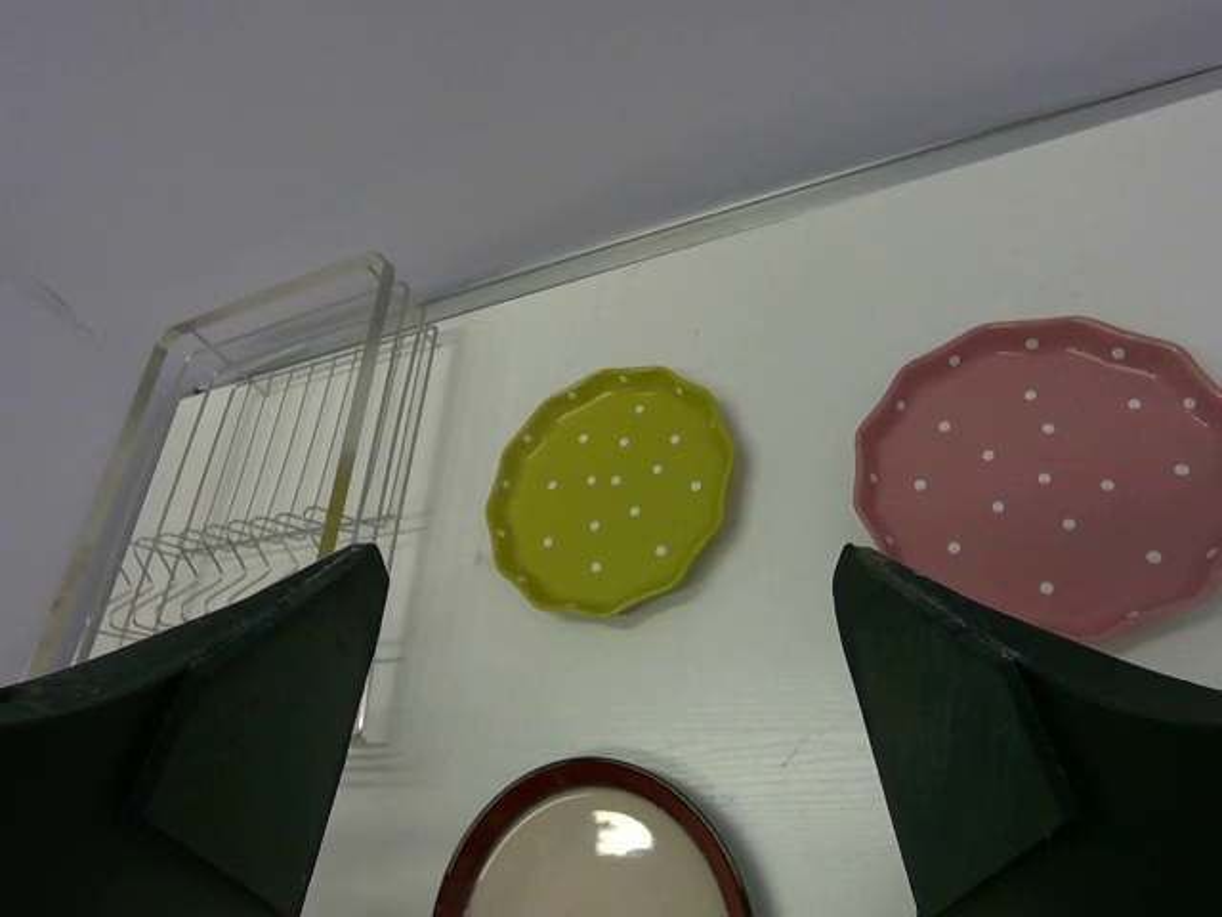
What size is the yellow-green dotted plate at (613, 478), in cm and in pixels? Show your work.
Physical size ≈ 19.2 cm
Edge pixels: (532, 603), (685, 381)
Size in the image = √((685 − 532)² + (603 − 381)²) = 270 px
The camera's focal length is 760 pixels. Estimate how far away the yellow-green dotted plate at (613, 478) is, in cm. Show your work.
Distance = focal length × physical size ÷ size in the image = 760 × 19.2 ÷ 270 = 54.0 cm
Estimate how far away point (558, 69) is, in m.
0.526
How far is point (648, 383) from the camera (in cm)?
56.8
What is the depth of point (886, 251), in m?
0.540
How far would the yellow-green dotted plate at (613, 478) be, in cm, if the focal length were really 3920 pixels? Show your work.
Distance = focal length × physical size ÷ size in the image = 3920 × 19.2 ÷ 270 = 278.8 cm
